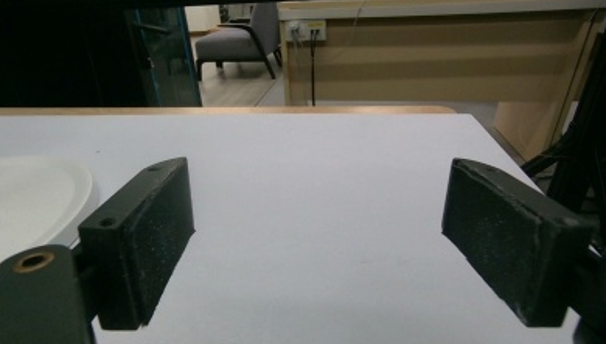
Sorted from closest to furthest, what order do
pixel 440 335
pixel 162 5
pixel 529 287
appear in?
pixel 529 287
pixel 440 335
pixel 162 5

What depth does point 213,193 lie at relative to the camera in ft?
0.826

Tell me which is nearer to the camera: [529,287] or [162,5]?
[529,287]

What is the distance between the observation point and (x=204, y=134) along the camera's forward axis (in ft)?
1.154

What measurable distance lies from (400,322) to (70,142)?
1.201 ft

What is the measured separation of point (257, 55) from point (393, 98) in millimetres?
1980

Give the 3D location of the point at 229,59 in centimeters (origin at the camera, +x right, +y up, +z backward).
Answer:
(-69.4, 105.2, -313.8)

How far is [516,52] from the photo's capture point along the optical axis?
1346 mm

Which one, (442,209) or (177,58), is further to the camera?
(177,58)

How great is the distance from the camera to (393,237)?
0.200 metres

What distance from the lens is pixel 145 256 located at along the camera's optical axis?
0.237 ft

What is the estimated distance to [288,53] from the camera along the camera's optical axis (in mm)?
1447

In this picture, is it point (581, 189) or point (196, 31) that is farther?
point (196, 31)

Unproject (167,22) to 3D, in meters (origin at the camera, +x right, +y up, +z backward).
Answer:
(-0.675, 0.741, -1.645)

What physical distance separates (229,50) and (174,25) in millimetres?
1408

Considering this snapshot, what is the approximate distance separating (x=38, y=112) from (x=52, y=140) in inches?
8.43

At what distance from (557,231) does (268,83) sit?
3.158 meters

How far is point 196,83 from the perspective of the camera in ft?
6.700

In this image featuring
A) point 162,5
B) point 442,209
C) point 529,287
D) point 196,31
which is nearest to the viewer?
point 529,287

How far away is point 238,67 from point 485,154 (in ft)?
12.439

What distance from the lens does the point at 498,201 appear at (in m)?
0.080

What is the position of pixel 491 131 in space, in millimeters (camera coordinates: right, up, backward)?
(1076, 231, -1924)

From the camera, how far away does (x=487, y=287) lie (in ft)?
0.540
